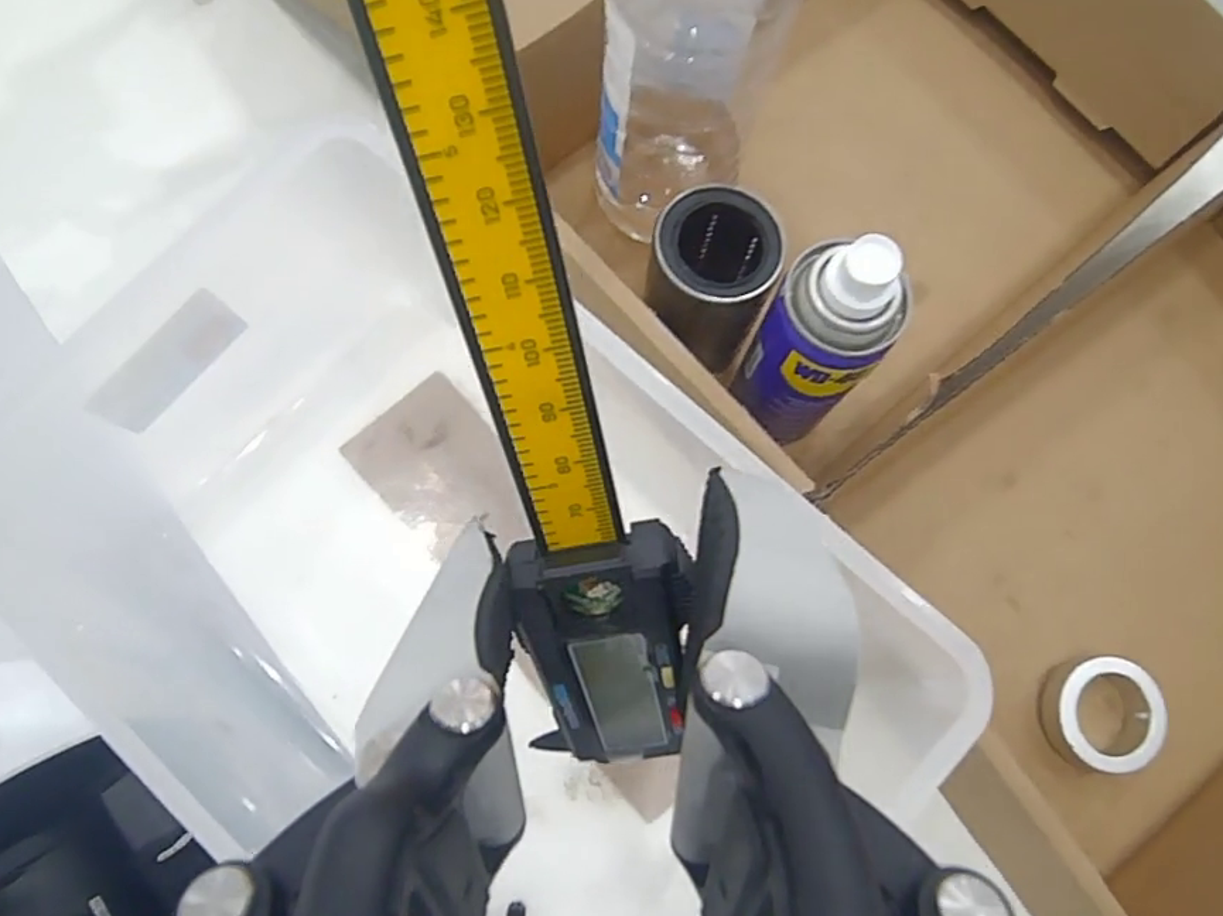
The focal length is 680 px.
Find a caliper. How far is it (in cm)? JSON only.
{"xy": [488, 224], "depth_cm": 8.5}
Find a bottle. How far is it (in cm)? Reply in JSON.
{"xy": [689, 37], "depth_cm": 21.3}
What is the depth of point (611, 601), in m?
0.119
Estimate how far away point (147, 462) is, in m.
0.271
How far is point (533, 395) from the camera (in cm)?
10.1
